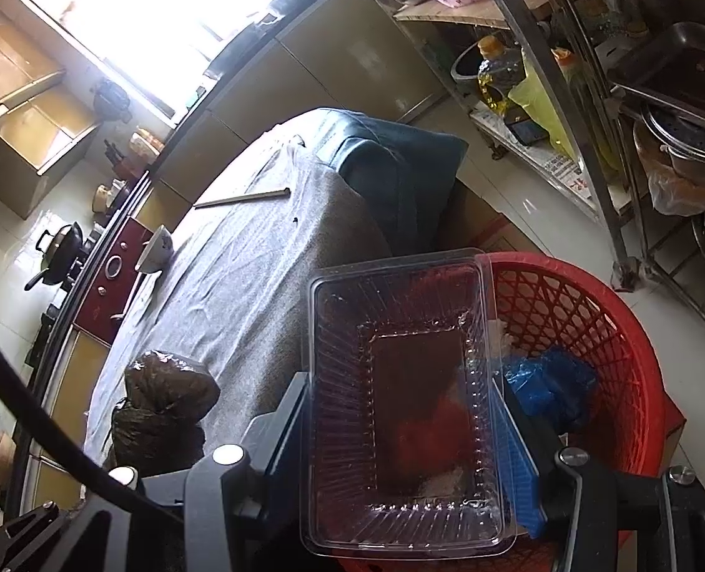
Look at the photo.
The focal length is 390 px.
### Could you estimate how far the spot at pixel column 122, row 85 is from the camera?
(1) 176.3 cm
(2) 115.6 cm
1

### Work out how far the red basket at column 606, row 339 is from the camera's viewpoint.
(1) 4.1 cm
(2) 11.6 cm
(3) 19.5 cm
(4) 6.9 cm
3

### What's the distance to the spot at pixel column 307, row 171 from the camera position?
(1) 77.5 cm
(2) 37.4 cm
2

### please estimate depth for the spot at pixel column 692, row 158
(1) 10.4 cm
(2) 16.1 cm
(3) 6.7 cm
(4) 25.0 cm
4

